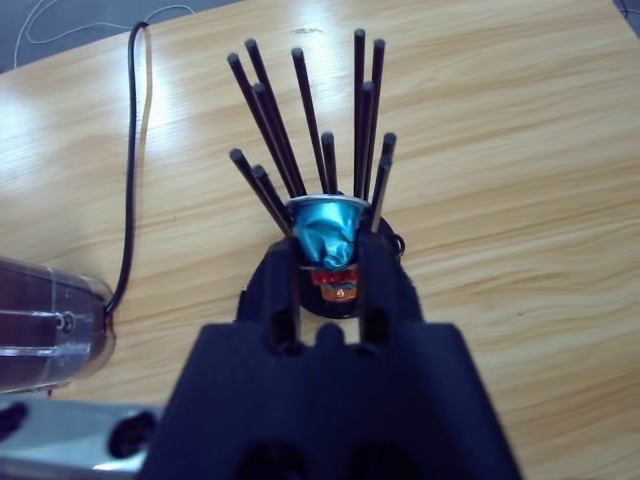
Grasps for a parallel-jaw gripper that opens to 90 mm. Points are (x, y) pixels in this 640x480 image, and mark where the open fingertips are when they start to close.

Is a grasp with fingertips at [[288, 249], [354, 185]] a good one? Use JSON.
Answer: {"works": false, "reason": "slips"}

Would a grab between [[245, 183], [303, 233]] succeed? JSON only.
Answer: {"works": true}

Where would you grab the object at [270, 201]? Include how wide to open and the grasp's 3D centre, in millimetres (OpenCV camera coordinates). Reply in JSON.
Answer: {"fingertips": [[245, 228], [302, 187]], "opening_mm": 30, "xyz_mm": [-22, -19, 124]}

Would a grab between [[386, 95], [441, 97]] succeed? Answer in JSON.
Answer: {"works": false, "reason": "finger_hits_object"}

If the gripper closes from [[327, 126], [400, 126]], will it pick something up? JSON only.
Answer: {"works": true}

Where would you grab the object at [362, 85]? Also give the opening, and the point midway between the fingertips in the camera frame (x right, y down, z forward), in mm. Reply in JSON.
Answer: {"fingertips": [[326, 121], [400, 123]], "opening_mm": 33, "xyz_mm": [16, -59, 133]}

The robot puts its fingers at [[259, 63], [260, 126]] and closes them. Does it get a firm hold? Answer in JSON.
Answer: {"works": false, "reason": "finger_hits_object"}

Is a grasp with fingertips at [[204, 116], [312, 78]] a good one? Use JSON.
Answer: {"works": true}

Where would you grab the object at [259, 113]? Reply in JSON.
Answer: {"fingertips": [[230, 134], [304, 110]]}

